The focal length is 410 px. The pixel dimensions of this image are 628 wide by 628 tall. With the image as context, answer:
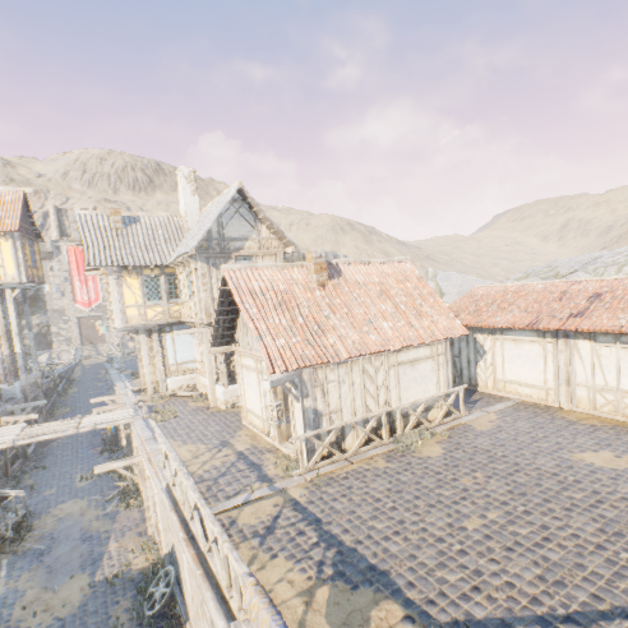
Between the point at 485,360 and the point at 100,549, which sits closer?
the point at 100,549

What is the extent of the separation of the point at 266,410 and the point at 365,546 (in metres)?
6.94

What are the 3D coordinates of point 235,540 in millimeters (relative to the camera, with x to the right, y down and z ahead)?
(-1610, 4760, 8557)

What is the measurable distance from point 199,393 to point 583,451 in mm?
17290

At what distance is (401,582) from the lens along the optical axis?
6677 millimetres

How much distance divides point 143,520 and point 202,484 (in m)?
6.92

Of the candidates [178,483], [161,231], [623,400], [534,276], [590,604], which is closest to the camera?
[590,604]

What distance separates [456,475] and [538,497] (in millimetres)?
1992

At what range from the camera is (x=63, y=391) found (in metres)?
34.7

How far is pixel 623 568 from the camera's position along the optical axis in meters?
6.25

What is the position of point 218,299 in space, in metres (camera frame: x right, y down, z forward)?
(-3.16, -0.45, 14.22)

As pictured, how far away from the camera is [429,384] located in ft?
45.0

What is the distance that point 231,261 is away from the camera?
1910 centimetres

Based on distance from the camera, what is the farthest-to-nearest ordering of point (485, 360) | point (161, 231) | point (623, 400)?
point (161, 231) > point (485, 360) > point (623, 400)

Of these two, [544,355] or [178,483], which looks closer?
[178,483]

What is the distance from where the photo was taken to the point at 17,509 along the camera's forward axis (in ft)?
51.6

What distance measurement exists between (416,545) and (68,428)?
15726 mm

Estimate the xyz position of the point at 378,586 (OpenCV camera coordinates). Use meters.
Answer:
(1.10, 4.61, 6.67)

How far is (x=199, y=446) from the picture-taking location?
47.4 feet

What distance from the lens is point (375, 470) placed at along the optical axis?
1095 centimetres

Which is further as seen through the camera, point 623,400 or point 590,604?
point 623,400

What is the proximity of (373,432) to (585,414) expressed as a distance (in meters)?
7.48

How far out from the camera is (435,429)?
43.5 ft
